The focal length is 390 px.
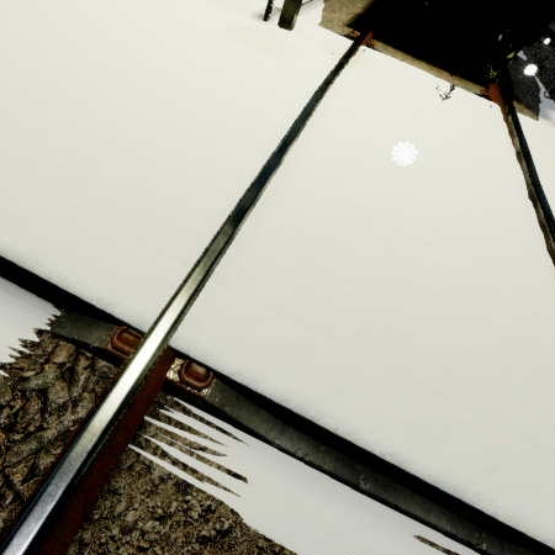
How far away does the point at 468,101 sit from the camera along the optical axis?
495cm

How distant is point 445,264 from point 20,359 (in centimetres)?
229

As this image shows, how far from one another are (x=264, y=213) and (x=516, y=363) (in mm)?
1520

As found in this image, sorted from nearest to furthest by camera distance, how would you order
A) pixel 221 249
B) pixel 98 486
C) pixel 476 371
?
pixel 98 486 < pixel 221 249 < pixel 476 371

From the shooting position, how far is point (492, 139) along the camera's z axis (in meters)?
4.29

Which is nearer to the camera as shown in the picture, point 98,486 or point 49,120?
point 98,486

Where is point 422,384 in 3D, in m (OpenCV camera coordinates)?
(0.64, 0.47, 1.85)

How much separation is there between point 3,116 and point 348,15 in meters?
6.44

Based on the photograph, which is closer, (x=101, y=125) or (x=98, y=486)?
(x=98, y=486)

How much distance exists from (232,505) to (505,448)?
1.12m

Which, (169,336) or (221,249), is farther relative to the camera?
(221,249)

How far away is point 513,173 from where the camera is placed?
3807 millimetres

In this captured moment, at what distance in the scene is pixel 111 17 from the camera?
341 centimetres

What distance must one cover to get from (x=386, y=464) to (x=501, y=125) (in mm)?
4571

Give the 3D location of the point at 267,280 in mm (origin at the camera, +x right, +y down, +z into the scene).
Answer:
(-58, 7, 1936)

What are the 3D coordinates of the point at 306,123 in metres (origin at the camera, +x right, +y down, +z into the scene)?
(0.22, -1.21, 3.02)

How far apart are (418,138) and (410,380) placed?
2.65 meters

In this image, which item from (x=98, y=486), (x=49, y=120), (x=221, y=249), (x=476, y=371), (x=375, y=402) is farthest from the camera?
(x=49, y=120)

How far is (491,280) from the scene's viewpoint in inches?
100

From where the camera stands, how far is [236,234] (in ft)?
6.50

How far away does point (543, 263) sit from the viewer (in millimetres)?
2881

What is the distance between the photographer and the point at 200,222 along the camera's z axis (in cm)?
206

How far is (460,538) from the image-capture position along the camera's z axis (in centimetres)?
164
